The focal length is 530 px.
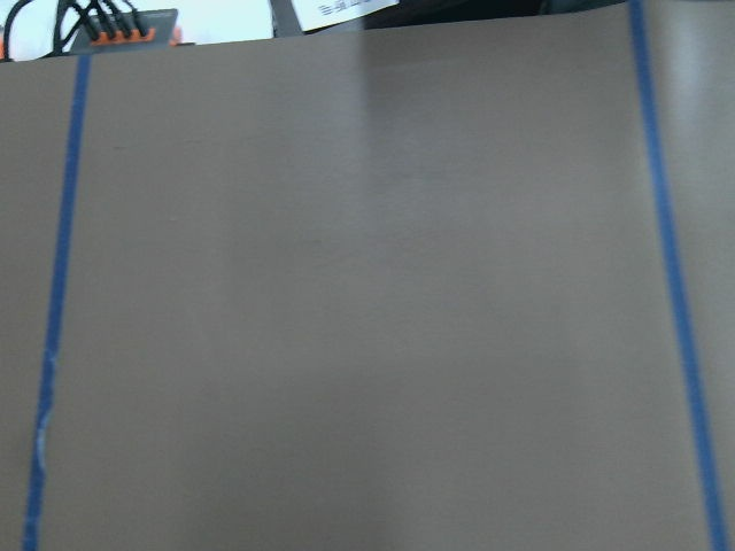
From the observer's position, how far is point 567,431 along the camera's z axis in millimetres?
324

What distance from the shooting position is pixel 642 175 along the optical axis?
36.1 cm

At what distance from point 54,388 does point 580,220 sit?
14.29 inches

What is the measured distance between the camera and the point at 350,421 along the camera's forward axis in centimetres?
33.1

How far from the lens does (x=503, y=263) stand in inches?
13.80

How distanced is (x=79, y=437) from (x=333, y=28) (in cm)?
34.4

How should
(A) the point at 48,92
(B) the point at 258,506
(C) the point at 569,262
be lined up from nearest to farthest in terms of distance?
(B) the point at 258,506 < (C) the point at 569,262 < (A) the point at 48,92

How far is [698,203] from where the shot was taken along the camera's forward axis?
0.354 metres

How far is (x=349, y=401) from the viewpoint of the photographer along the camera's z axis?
334 millimetres

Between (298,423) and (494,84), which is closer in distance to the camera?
(298,423)

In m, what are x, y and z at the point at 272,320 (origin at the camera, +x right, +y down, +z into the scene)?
(-0.063, 0.031, 0.348)

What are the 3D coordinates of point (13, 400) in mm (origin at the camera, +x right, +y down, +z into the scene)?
(-231, 82, 344)

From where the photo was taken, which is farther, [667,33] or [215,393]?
[667,33]

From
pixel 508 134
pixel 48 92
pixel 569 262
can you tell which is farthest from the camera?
pixel 48 92

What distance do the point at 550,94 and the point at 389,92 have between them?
11.5 centimetres

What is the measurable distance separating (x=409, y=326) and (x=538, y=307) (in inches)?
3.30

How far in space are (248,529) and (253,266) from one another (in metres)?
0.163

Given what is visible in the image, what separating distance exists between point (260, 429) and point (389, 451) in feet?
0.269

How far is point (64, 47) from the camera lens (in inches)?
20.07

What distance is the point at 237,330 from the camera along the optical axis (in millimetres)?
348

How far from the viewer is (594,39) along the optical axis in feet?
1.271

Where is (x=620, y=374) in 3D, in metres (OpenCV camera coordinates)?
(0.157, 0.063, 0.331)

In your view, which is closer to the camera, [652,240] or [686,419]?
[686,419]
